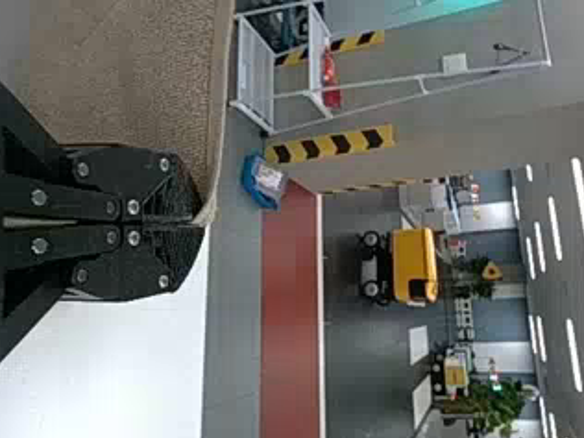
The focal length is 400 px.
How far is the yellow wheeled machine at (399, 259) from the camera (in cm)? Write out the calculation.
Actual span ≈ 73.7 cm
Endpoints: (399, 230), (399, 302)
Apparent span = 302 - 230 = 72 px
Depth = focal length · actual span / apparent span = 400 · 73.7 / 72 = 409.4 cm
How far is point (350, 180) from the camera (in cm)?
286.5
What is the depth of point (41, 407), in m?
0.366
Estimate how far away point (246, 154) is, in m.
2.296
